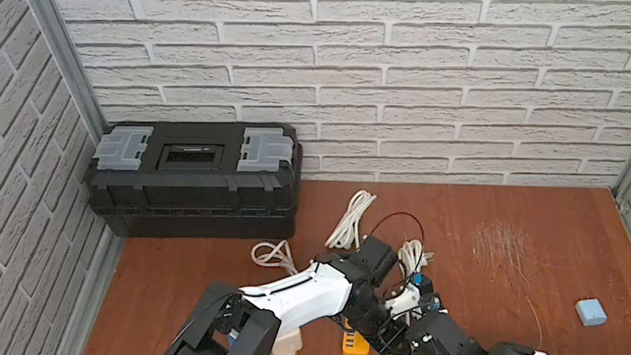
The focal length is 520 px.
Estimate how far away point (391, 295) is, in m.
0.860
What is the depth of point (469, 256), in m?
1.115
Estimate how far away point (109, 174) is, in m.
1.004
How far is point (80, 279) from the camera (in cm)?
108.9
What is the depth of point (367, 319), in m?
0.827
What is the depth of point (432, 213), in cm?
119.3
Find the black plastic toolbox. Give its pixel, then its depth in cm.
(143, 179), 100.5 cm
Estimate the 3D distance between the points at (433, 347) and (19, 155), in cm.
74.3
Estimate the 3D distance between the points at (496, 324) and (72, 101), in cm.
94.7
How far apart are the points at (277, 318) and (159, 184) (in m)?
0.568
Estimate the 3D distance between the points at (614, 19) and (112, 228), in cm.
108.0
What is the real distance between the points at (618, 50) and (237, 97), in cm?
76.1
